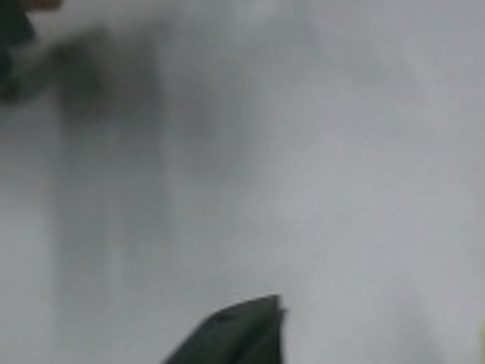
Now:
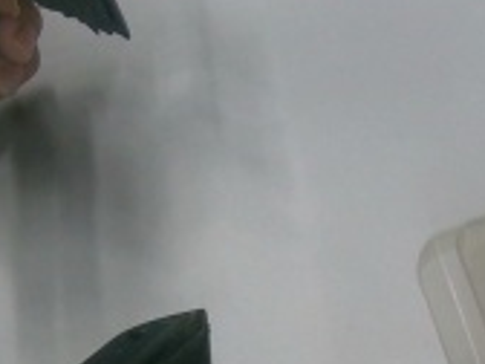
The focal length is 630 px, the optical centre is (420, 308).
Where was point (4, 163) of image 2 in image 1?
[44, 100]
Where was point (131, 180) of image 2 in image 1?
[208, 104]
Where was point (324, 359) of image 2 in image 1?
out of view
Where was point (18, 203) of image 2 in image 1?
[61, 140]
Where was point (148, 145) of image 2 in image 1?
[228, 69]
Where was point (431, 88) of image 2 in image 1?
out of view
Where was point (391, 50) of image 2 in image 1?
out of view
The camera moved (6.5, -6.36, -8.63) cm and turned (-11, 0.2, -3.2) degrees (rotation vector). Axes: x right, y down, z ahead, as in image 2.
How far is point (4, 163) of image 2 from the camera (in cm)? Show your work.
Same point in image 1: (44, 100)
Lens distortion: small
Without the rotation = (44, 100) rotated by (11, -0.2, 3.2) degrees = (23, -69)
Disparity in y = -69 − 163 = -232 px
Pixels from centre = -69 − 308 = -377 px
Depth = (focal length × move down − pixels from centre × move ahead) ÷ disparity = (630 × (-6.36) − (-377) × (-8.63)) ÷ (-232) = (-4006.8 − 3253.51) ÷ (-232) = -7260.31 ÷ (-232) = 31.3 cm
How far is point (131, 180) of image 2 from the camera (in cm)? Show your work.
Same point in image 1: (208, 104)
Lens distortion: small
Without the rotation = (208, 104) rotated by (11, -0.2, 3.2) degrees = (203, -54)
Disparity in y = -54 − 180 = -234 px
Pixels from centre = -54 − 308 = -362 px
Depth = (focal length × move down − pixels from centre × move ahead) ÷ disparity = (630 × (-6.36) − (-362) × (-8.63)) ÷ (-234) = (-4006.8 − 3124.06) ÷ (-234) = -7130.86 ÷ (-234) = 30.5 cm
